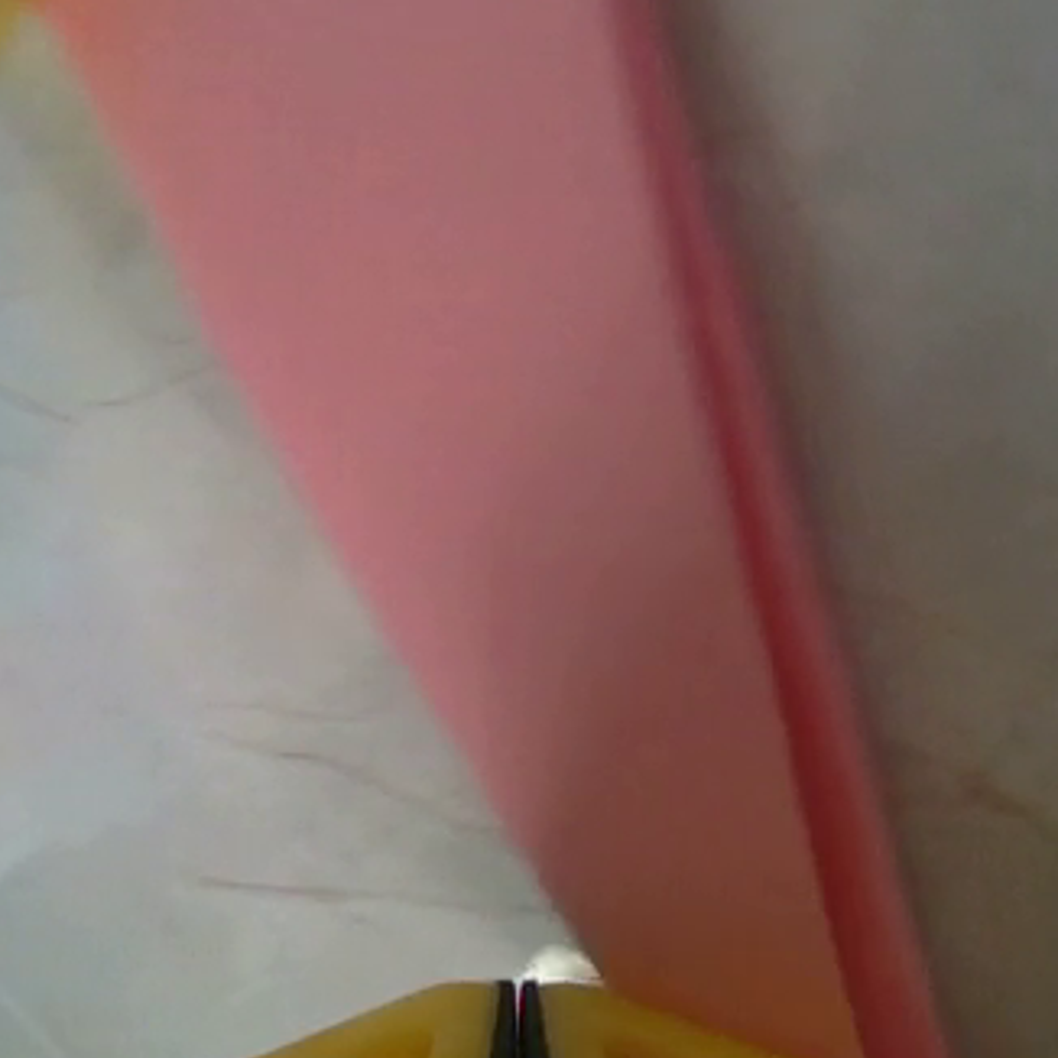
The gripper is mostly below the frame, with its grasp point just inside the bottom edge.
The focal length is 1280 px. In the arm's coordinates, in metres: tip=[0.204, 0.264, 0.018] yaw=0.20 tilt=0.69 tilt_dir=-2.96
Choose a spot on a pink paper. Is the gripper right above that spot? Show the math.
Pink paper: at (352, 11)
Going straight down, the gripper lands at: (585, 982)
Error right in the picture ≈ -0.017 m
Error up in the picture ≈ 0.069 m
Picture right, in the arm's axes = (cos(yaw), sin(yaw)) = (cos(0.20), sin(0.20)) = (0.980, 0.199)
Picture up, in the arm's axes = (-sin(yaw), cos(yaw)) = (-0.199, 0.980)
Move = error right · picture right + error up · picture up = -0.017 · (0.980, 0.199) + 0.069 · (-0.199, 0.980) = (-0.030, 0.064) m
Goal = tip + move = (0.204, 0.264) + (-0.030, 0.064) = (0.174, 0.328) m
Distance to move = √((-0.030)² + 0.064²) = 0.071 m
Lined up (within 0.02 m)? 0.071 ≥ 0.02, so no
